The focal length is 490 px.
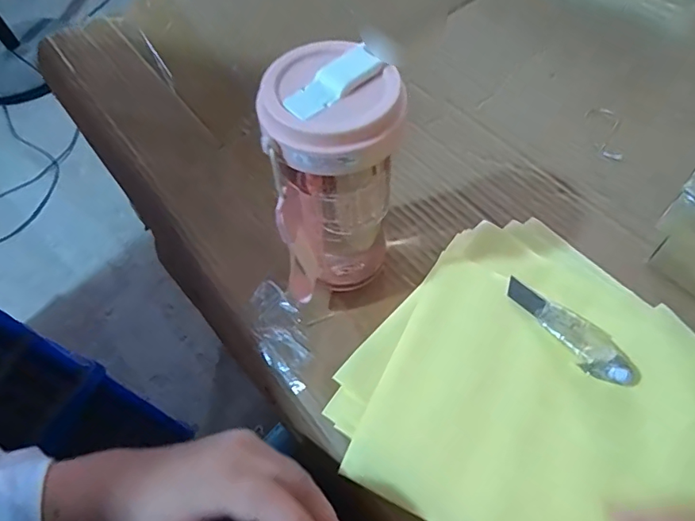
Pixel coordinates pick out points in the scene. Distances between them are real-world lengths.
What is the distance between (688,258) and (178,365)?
42.49 inches

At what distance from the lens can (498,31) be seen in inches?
22.06

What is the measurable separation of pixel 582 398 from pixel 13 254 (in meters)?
1.53

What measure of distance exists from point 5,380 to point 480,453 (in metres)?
0.58

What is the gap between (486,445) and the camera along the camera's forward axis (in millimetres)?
328

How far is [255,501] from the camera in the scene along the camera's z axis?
251mm

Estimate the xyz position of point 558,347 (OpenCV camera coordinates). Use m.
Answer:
(0.152, 0.063, 0.354)

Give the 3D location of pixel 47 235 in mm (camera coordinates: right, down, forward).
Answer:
(-862, -72, 1413)

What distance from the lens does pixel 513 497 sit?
31.0cm

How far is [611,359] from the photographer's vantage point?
34.1 centimetres

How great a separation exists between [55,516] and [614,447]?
353mm

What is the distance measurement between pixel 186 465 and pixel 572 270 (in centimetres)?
31.7

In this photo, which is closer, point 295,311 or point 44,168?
point 295,311

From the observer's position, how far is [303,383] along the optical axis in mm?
363

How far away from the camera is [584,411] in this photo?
33.3cm

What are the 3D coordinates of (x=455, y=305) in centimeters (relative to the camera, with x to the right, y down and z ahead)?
(8.3, 3.5, 38.1)

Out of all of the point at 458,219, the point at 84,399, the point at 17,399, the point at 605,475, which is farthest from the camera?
the point at 84,399

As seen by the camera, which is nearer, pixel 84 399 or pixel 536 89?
pixel 536 89

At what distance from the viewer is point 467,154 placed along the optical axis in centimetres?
47.0

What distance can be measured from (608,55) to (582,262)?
10.51 inches

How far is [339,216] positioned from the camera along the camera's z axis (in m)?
0.34

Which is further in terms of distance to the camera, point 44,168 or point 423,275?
point 44,168

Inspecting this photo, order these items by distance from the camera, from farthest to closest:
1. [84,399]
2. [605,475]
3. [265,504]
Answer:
[84,399]
[605,475]
[265,504]
